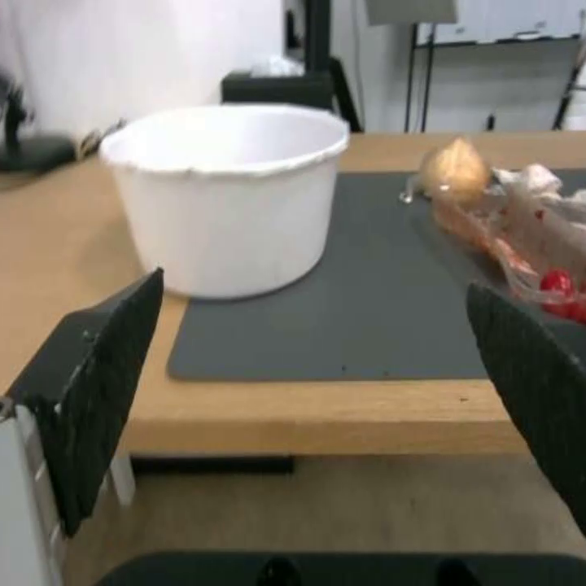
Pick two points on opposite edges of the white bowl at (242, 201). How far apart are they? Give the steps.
Real size ≈ 18.5 cm
Edges: (121, 201), (332, 201)
Apparent size = 332 − 121 = 211 px
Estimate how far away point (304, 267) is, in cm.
37.0
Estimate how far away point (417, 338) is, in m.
0.302
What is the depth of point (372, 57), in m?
2.795
